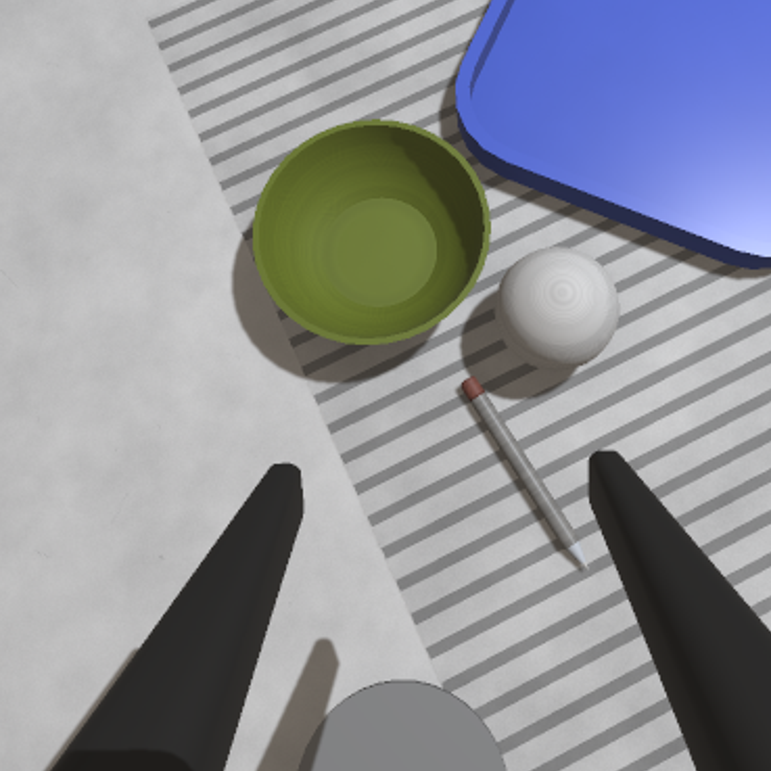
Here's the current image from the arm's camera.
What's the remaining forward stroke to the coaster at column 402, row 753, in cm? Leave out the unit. 10.4
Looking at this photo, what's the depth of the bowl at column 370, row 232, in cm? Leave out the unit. 38.5
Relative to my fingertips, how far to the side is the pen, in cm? right 3.9
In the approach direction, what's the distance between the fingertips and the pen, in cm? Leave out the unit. 15.8
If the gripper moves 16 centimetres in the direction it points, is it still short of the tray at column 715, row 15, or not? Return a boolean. True
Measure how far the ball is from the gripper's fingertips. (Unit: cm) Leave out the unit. 15.8
